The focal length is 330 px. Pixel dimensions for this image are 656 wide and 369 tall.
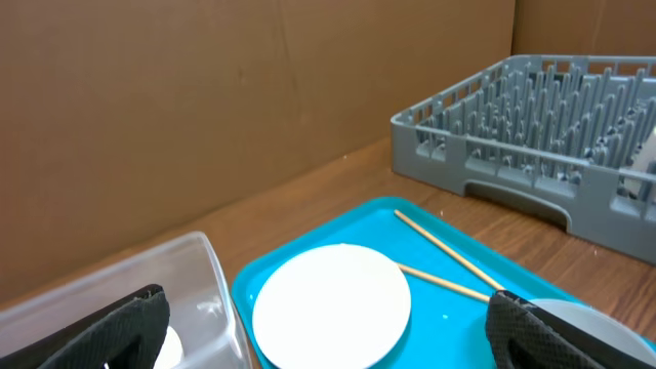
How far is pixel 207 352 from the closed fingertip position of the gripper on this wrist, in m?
0.223

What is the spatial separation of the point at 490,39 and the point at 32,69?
0.960 meters

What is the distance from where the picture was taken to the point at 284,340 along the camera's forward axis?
1.233 ft

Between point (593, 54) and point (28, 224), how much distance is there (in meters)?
1.218

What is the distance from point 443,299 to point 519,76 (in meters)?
0.685

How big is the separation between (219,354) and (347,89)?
575mm

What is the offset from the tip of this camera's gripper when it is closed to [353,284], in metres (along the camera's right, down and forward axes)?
(0.032, 0.093, 0.332)

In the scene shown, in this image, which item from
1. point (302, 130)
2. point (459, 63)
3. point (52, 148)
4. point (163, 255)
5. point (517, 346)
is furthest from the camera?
point (459, 63)

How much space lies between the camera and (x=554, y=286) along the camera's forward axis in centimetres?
36.2

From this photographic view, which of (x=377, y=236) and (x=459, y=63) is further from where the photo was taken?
(x=459, y=63)

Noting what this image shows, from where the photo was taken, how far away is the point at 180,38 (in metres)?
0.528

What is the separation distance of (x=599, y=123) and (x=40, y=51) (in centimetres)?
85.6

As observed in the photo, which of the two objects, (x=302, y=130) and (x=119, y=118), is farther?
(x=302, y=130)

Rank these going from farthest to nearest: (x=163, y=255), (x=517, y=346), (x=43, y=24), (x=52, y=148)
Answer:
(x=52, y=148) > (x=43, y=24) > (x=163, y=255) > (x=517, y=346)

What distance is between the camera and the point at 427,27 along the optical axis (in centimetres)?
75.6

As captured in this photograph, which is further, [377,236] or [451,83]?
[451,83]

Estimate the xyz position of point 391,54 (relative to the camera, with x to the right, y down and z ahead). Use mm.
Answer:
(138, -290, 735)

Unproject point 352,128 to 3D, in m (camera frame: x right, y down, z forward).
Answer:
(0.053, -0.130, 0.756)

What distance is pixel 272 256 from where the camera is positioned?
0.488 metres

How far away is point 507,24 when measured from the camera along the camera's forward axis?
0.880 m

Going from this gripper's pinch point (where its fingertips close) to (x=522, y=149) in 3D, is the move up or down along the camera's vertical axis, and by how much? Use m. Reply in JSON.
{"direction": "up", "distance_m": 0.084}

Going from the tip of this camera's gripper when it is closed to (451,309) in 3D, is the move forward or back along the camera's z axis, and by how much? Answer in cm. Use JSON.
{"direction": "forward", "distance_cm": 28.0}

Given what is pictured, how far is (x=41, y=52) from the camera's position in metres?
0.456

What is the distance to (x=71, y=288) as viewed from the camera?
0.372 meters

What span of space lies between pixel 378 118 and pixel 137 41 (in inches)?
19.63

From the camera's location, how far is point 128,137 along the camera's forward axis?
21.50 inches

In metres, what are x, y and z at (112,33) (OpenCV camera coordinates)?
(-0.318, -0.224, 0.484)
